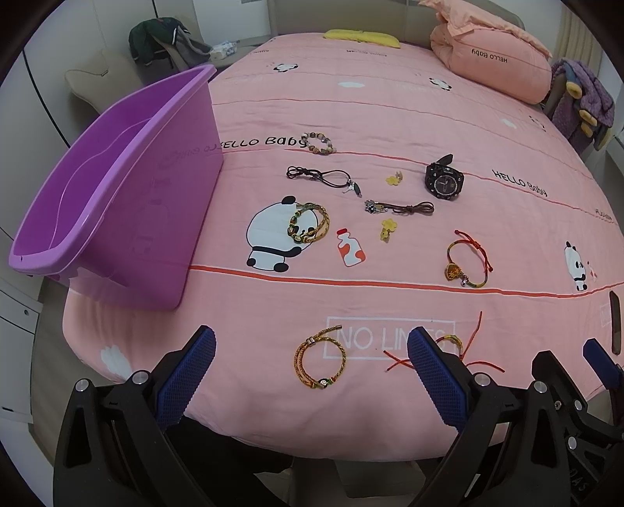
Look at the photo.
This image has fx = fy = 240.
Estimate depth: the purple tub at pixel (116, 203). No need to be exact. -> 0.14 m
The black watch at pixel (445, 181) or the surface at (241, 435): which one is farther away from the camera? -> the black watch at pixel (445, 181)
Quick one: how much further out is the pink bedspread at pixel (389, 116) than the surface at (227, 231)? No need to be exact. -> 0.15 m
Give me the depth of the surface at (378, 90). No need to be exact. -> 0.54 m
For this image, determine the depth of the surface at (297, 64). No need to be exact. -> 0.68 m
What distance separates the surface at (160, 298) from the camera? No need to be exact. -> 0.23 m
